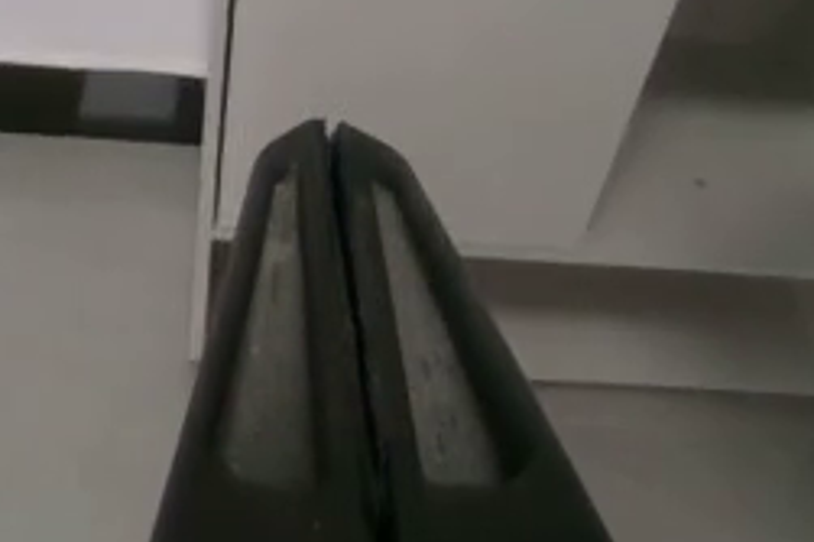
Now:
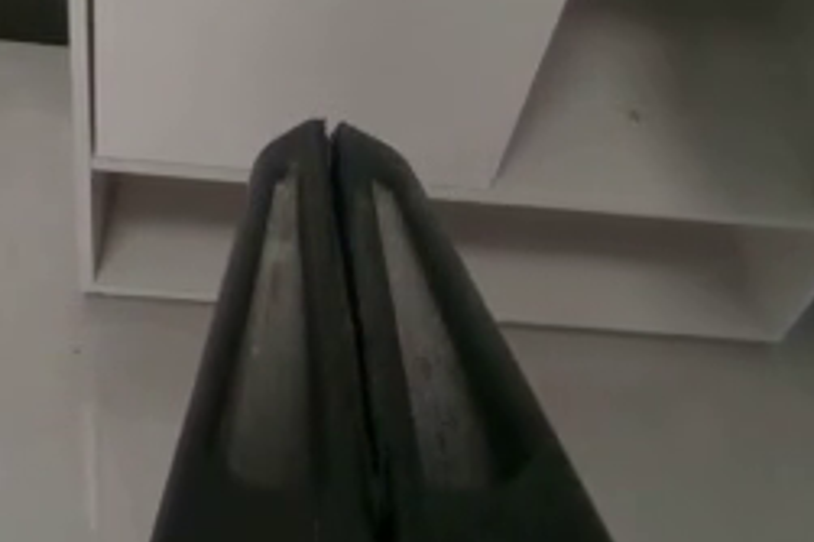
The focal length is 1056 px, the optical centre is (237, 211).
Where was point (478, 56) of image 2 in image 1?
[573, 126]
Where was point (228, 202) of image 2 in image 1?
hidden
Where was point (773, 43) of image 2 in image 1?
out of view
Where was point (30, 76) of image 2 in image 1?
[129, 167]
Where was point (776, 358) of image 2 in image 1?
out of view
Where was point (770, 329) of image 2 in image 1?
out of view
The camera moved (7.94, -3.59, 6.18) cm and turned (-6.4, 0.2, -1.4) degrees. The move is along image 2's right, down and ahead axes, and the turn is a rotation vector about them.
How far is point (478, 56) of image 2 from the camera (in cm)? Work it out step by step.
Same point in image 1: (573, 126)
Lens distortion: small
Corrected for the turn = (573, 126) rotated by (6.4, -0.2, 1.4) degrees = (577, 14)
Parallax in x = 577 - 478 = 99 px
Pixels from centre = 577 - 237 = 340 px
Depth = (focal length * move right - pixels from centre * move ahead) / parallax = (1056 * 7.94 - 340 * 6.18) / 99 = (8384.64 - 2101.2) / 99 = 6283.44 / 99 = 63.5 cm
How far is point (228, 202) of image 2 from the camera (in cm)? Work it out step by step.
Same point in image 1: hidden, so can't triangulate
Estimated depth ~ 85.8 cm
